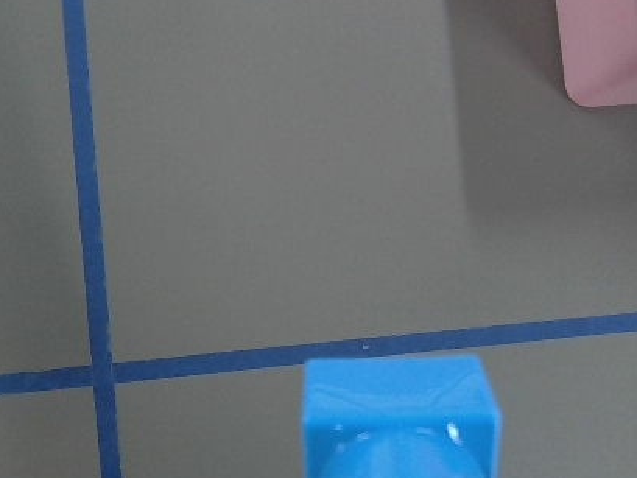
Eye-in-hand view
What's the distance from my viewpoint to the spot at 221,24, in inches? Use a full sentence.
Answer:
The spot at 221,24 sits 14.6 inches from the camera.
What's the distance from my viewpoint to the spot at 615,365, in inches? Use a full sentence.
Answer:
The spot at 615,365 sits 14.6 inches from the camera.
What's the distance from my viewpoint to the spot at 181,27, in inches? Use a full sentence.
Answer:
The spot at 181,27 sits 14.5 inches from the camera.
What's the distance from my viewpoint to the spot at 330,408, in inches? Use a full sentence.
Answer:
The spot at 330,408 sits 5.3 inches from the camera.
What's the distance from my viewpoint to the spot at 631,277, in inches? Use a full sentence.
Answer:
The spot at 631,277 sits 14.8 inches from the camera.
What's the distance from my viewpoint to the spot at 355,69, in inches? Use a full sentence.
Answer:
The spot at 355,69 sits 14.7 inches from the camera.
